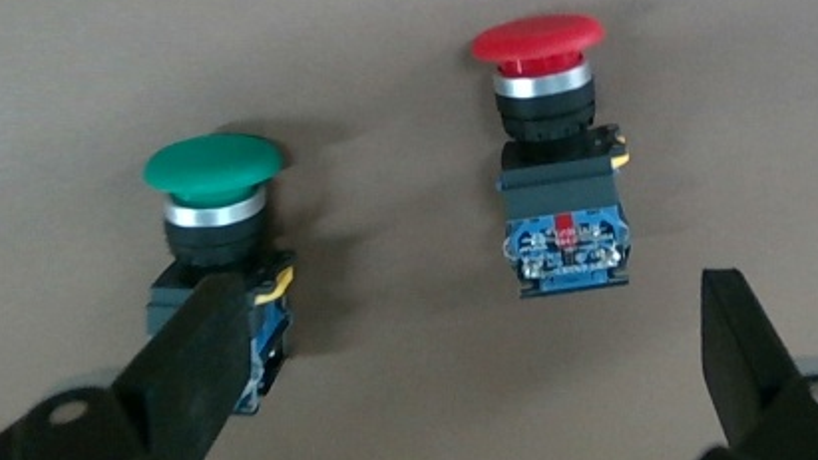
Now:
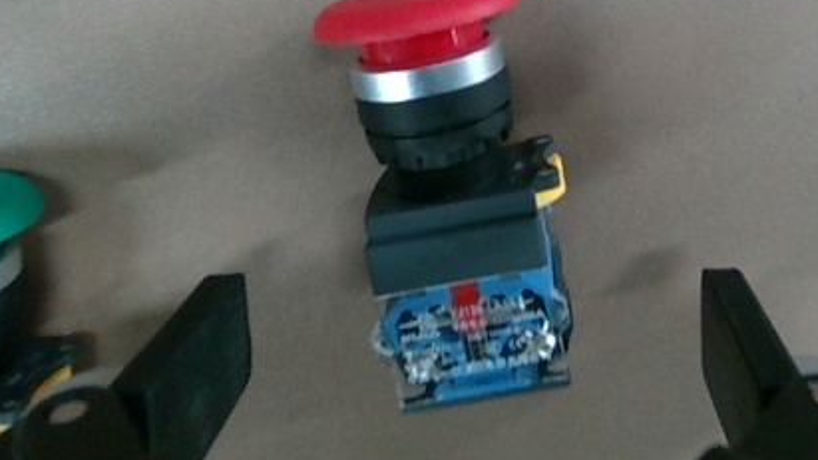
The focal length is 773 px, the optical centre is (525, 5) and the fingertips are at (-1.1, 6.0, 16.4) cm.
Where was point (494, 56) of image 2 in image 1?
[586, 71]
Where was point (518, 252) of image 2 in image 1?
[597, 196]
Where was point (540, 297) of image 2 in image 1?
[611, 225]
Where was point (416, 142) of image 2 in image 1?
[536, 123]
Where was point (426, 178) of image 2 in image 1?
[541, 147]
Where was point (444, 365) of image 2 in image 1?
[548, 268]
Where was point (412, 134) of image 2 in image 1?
[533, 118]
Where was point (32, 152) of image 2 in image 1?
[271, 123]
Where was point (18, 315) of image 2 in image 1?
[265, 230]
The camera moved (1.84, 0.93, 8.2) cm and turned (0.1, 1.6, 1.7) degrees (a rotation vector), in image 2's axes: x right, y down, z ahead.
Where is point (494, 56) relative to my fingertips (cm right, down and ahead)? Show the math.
Match in image 1: (586, 71)
Lens distortion: small
Corrected for the turn = (586, 71) rotated by (-0.1, -1.6, -1.7) degrees = (566, 71)
Parallax in x = 566 - 494 = 72 px
Pixels from centre = 566 - 525 = 41 px
Depth = (focal length * move right - pixels from centre * move ahead) / parallax = (773 * 1.84 - 41 * 8.2) / 72 = (1422.32 - 336.2) / 72 = 1086.12 / 72 = 15.1 cm
Right of the camera = (x - centre x) * depth / focal length = (494 - 525) * 15.1 / 773 = -0.6 cm
Down from the camera = (y - centre y) * depth / focal length = (56 - 5) * 15.1 / 773 = 1.0 cm
Offset = (right, down, depth) - fingertips = (-0.6, 1.0, 15.1) - (-1.1, 6.0, 16.4) = (0.5, -5.0, -1.3) cm
Between the fingers? no
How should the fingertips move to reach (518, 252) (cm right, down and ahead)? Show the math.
Match in image 1: (597, 196)
Lens distortion: small
Corrected for the turn = (597, 196) rotated by (-0.1, -1.6, -1.7) degrees = (581, 195)
Parallax in x = 581 - 518 = 63 px
Pixels from centre = 581 - 525 = 56 px
Depth = (focal length * move right - pixels from centre * move ahead) / parallax = (773 * 1.84 - 56 * 8.2) / 63 = (1422.32 - 459.2) / 63 = 963.12 / 63 = 15.3 cm
Right of the camera = (x - centre x) * depth / focal length = (518 - 525) * 15.3 / 773 = -0.1 cm
Down from the camera = (y - centre y) * depth / focal length = (252 - 5) * 15.3 / 773 = 4.9 cm
Offset = (right, down, depth) - fingertips = (-0.1, 4.9, 15.3) - (-1.1, 6.0, 16.4) = (1.0, -1.1, -1.1) cm
Between the fingers? maybe
